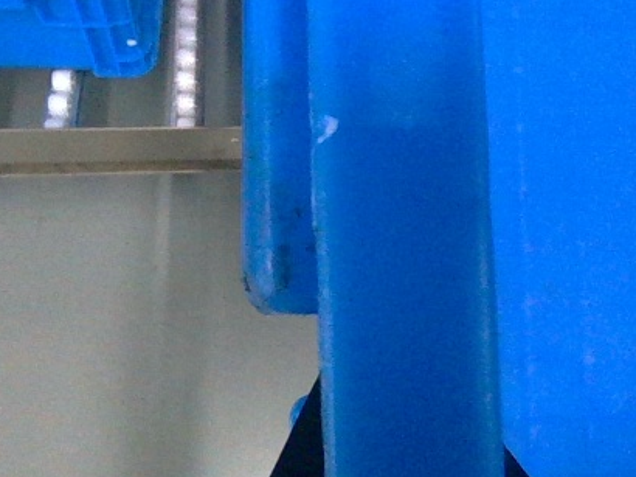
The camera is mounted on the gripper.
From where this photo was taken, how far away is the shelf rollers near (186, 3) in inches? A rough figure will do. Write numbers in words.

Thirty-four inches

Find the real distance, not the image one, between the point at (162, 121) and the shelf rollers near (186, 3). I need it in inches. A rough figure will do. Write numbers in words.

Seven inches

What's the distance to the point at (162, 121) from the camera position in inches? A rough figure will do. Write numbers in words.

Thirty-two inches

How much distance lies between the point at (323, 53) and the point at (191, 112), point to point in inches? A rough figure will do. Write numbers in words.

Thirty inches

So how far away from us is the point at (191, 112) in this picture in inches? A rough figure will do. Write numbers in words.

Thirty-one inches

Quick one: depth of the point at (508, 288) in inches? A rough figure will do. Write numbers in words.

Nine inches

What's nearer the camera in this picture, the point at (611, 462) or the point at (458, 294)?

The point at (458, 294)

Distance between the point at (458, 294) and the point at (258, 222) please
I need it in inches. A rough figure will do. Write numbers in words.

One inch

